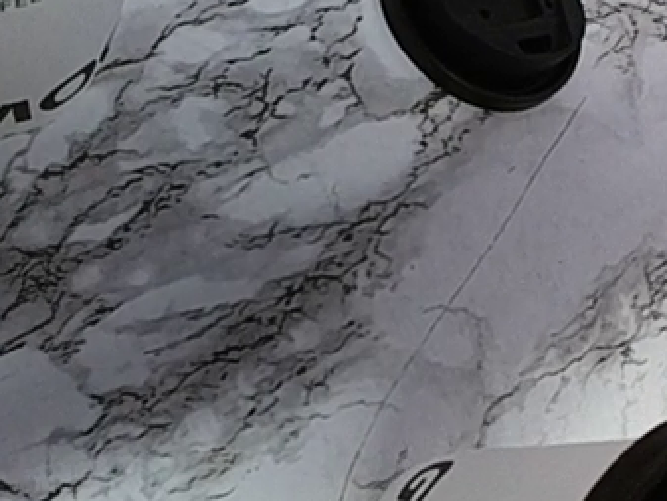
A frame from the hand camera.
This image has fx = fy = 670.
### Which lies at a shorter distance from the camera: the spot at (36, 288) or the spot at (559, 246)?
spot at (36, 288)

### For my depth test, please say which of the spot at (574, 266) and the spot at (175, 6) is the farther object.
spot at (574, 266)

### Depth of the spot at (622, 123) from the viewer, in cm? Number only.
26.5

### How far into the scene is the spot at (289, 74), counting from the camera, in cm? Number only.
21.6

### Tell me how far into the scene the spot at (565, 206) sits, measured from the camera. Report lengths in cm. Number only.
24.5

### The spot at (289, 74) from the spot at (36, 288), distance, in cm? Number only.
10.5

